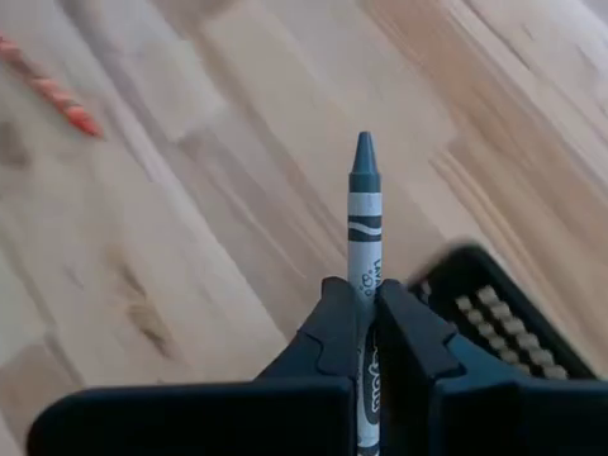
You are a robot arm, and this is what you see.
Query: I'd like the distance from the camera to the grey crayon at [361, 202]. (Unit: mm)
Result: ~95 mm
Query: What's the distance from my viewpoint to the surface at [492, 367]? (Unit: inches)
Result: ~2.4 in
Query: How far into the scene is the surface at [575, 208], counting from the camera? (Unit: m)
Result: ~0.183 m
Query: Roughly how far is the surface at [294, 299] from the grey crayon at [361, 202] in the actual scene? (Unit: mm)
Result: ~109 mm
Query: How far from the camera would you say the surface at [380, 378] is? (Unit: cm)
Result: ~9.0 cm
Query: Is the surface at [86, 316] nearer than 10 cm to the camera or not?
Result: no
